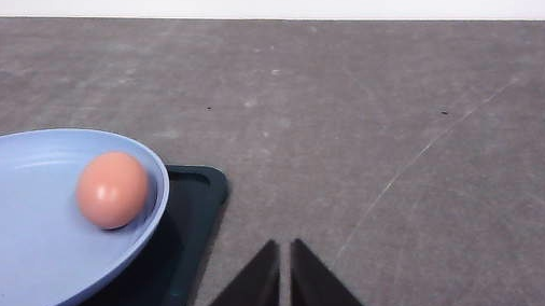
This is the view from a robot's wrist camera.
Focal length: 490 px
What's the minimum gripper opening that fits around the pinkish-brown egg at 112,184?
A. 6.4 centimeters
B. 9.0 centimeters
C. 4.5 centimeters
C
